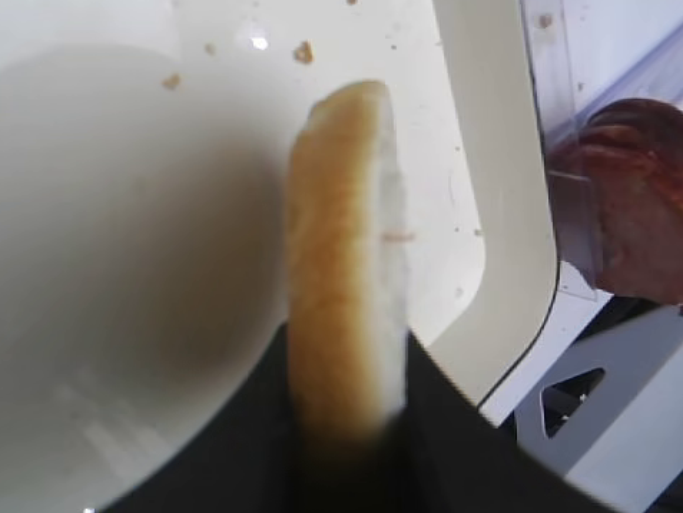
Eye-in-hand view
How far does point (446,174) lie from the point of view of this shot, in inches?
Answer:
About 8.9 in from the camera.
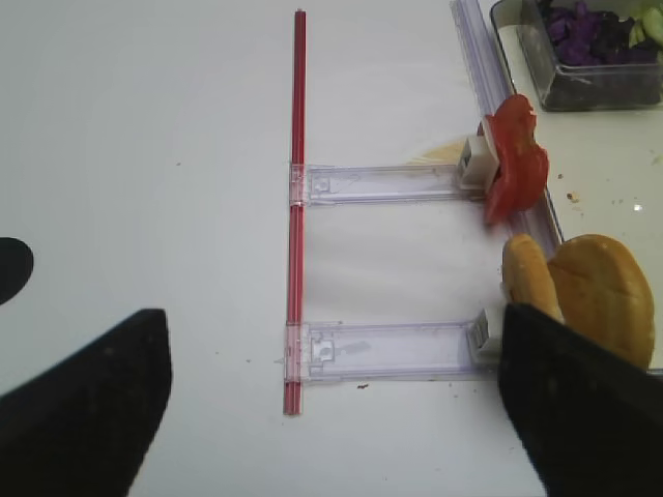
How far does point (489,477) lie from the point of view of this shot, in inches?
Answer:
About 11.5 in from the camera.
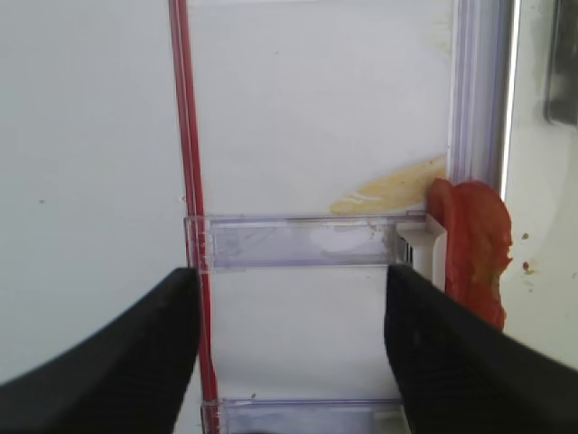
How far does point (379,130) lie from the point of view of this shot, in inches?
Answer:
About 10.6 in from the camera.
